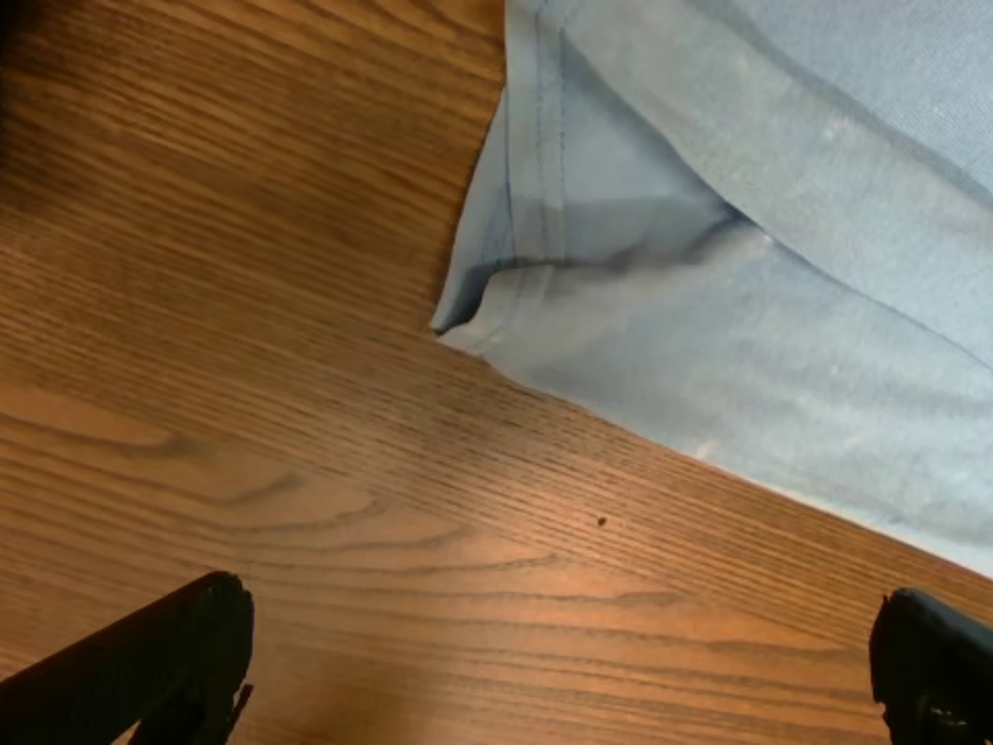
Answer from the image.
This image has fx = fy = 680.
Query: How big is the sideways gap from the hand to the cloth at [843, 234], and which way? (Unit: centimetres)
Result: 7.9 cm right
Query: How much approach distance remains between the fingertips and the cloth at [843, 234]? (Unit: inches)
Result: 4.7 in
